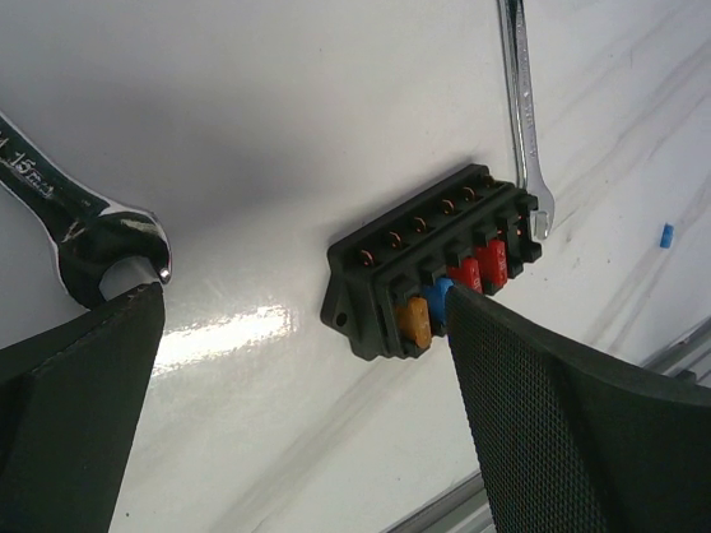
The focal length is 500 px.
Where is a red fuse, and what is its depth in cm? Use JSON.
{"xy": [491, 258], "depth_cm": 19.8}
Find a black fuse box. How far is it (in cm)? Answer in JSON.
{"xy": [463, 230], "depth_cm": 19.5}
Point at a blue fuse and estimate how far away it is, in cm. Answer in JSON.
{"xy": [667, 236], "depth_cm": 39.9}
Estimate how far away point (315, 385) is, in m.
0.201
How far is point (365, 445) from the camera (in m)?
0.226
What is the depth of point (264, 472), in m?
0.193
